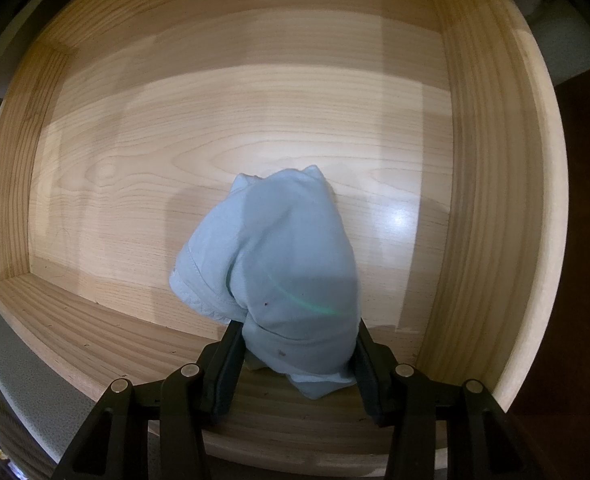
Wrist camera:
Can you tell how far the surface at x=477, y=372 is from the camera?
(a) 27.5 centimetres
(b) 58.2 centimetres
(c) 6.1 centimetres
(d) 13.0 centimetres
(c)
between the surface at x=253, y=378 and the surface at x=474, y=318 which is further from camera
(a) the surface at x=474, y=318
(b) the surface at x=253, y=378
(b)
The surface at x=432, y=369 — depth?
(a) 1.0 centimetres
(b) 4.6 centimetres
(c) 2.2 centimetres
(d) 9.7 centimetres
(d)
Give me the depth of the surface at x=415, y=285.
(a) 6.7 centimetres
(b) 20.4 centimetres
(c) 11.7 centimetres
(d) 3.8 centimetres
(c)
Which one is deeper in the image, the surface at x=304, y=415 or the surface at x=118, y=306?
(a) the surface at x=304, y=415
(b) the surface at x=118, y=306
(b)
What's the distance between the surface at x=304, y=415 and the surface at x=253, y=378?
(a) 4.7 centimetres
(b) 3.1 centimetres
(b)
